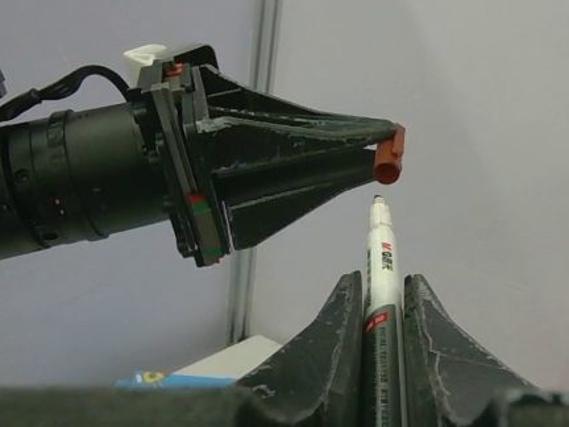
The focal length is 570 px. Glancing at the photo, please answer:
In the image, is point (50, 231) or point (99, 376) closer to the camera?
point (50, 231)

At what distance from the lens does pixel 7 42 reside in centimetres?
67.1

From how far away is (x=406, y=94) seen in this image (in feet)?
2.700

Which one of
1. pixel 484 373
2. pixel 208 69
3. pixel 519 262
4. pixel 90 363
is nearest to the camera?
pixel 484 373

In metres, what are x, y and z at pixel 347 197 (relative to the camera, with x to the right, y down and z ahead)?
(0.103, -0.026, 0.911)

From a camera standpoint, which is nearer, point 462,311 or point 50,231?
point 50,231

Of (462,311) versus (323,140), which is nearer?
(323,140)

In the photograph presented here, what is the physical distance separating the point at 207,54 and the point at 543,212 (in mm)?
548

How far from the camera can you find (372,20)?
2.759 feet

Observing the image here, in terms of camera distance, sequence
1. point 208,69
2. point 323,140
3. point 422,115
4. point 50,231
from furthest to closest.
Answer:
point 422,115
point 208,69
point 50,231
point 323,140

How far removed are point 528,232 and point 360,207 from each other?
0.270 m

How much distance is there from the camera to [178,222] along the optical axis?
0.253 metres

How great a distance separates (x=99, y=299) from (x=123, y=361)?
118mm

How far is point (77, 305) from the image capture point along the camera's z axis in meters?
0.831

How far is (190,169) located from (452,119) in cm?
62.2

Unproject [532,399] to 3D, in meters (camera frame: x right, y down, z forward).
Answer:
(0.015, 0.011, 0.032)

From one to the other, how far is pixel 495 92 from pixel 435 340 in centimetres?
72.1

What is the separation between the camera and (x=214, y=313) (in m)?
1.047

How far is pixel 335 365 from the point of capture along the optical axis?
0.285 ft

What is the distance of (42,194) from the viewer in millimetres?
255

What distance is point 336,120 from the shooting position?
0.838 feet

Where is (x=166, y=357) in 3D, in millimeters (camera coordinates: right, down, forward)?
(-187, 237, 980)

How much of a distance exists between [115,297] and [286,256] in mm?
282
